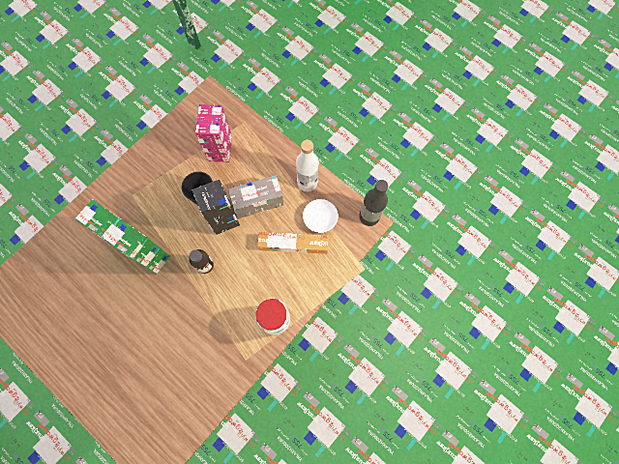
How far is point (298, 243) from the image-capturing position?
48.81 inches

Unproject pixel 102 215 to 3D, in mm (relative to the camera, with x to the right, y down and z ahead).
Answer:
(-499, -41, 1090)

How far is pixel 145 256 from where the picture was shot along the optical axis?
113.5 centimetres

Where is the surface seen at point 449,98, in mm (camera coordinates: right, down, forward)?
(732, -701, 2373)

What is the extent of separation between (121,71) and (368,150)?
1383 mm

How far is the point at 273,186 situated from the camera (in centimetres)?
124.7

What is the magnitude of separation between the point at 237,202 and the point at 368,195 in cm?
35.7

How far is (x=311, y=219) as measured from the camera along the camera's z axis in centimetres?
129.6

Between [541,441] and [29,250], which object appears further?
[541,441]

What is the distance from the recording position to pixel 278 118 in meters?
2.337

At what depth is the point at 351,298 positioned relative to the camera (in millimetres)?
2071

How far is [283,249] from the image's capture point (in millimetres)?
1253

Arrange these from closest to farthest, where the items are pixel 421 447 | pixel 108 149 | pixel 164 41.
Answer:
pixel 421 447 < pixel 108 149 < pixel 164 41

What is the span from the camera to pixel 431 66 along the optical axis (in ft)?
7.971

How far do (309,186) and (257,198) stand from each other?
153 mm

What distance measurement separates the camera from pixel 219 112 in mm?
1210

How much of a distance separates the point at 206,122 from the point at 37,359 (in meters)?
0.765

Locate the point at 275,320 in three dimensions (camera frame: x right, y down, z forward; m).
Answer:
(-0.083, 0.213, 1.092)

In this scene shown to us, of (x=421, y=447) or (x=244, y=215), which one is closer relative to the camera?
(x=244, y=215)

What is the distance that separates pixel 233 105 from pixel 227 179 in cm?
24.7

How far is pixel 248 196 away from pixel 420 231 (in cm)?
116.2

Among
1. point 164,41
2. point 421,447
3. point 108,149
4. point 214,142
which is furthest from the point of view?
point 164,41
